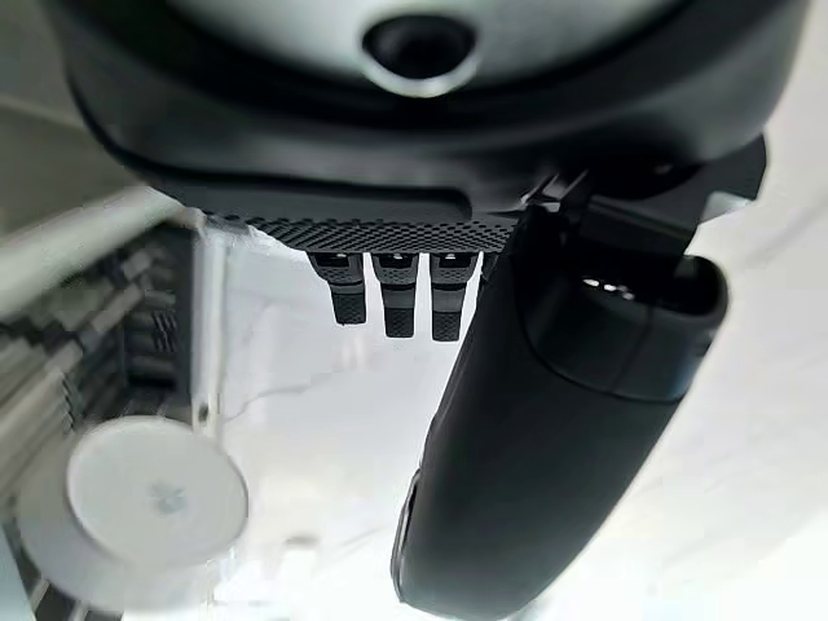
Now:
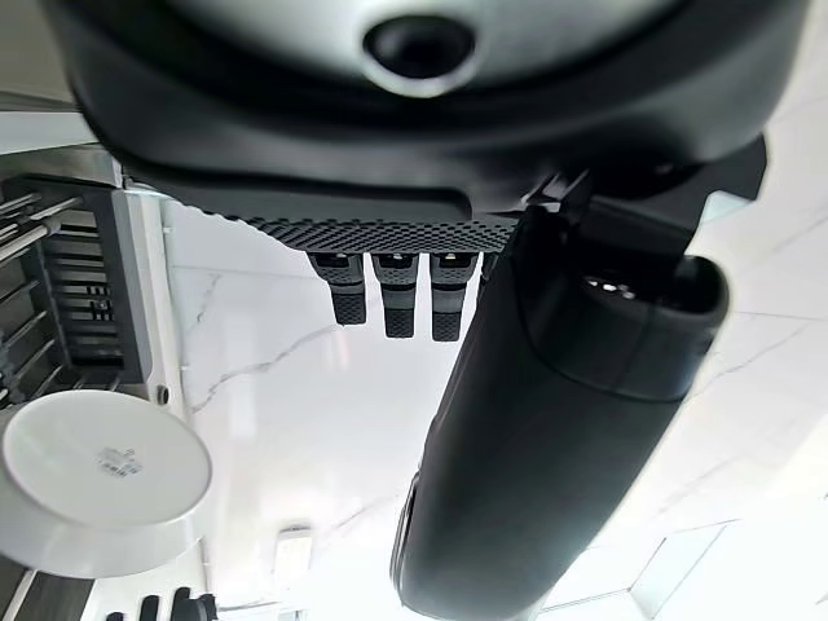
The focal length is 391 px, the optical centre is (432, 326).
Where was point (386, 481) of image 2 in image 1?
[395, 505]
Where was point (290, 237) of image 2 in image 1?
on the gripper
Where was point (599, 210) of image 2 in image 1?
on the gripper
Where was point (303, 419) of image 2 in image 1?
[326, 439]
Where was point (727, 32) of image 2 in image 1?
on the gripper
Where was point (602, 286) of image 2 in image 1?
on the gripper
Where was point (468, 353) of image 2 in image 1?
on the gripper
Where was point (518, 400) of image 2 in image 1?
on the gripper
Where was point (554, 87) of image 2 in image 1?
on the gripper
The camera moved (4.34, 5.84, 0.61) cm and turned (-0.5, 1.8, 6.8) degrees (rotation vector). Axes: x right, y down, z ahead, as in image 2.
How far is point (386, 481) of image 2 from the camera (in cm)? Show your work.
Same point in image 1: (395, 505)
Lens distortion: small
Without the rotation = (395, 505) rotated by (0.5, -1.8, -6.8) degrees = (404, 505)
Parallax in y = 505 - 481 = 24 px
Pixels from centre = 505 - 326 = 179 px
Depth = (focal length * move down - pixels from centre * move ahead) / parallax = (391 * 5.84 - 179 * 0.61) / 24 = (2283.44 - 109.19) / 24 = 2174.25 / 24 = 90.6 cm
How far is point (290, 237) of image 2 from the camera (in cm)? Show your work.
Same point in image 1: it moves with the camera, so can't triangulate
Depth by eye: about 9.0 cm
